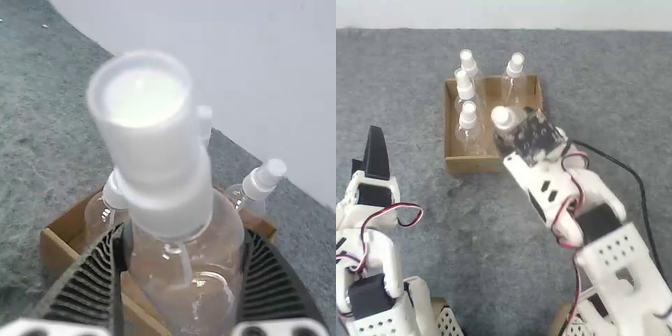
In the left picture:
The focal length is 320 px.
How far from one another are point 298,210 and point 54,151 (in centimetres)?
33.1

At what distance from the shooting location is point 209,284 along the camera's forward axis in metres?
0.106

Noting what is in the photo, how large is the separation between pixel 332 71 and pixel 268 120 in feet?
0.342

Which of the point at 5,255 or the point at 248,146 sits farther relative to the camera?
the point at 248,146

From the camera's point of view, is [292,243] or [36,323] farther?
[292,243]

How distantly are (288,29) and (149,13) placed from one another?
212mm

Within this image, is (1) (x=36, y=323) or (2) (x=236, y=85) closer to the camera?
(1) (x=36, y=323)

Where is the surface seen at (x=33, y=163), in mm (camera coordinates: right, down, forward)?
(-146, -5, 355)

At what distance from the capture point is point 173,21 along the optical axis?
1.524 ft

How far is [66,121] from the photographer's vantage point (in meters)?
0.416

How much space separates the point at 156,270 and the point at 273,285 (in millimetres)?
38

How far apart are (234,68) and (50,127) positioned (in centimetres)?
25.8

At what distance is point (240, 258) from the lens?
0.107 m

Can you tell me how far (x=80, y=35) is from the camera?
0.576 metres

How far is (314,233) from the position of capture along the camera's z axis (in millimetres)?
422

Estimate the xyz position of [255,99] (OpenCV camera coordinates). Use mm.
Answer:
(124, -97, 444)

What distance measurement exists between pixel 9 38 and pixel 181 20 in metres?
0.273

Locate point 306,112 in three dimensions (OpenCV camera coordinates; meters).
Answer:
(0.182, -0.073, 0.407)

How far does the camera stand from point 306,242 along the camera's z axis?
1.346 ft

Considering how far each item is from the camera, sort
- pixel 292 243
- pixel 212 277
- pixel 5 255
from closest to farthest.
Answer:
pixel 212 277 < pixel 5 255 < pixel 292 243

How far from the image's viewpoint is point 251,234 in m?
0.116

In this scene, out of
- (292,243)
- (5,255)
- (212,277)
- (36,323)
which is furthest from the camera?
(292,243)

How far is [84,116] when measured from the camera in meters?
0.430
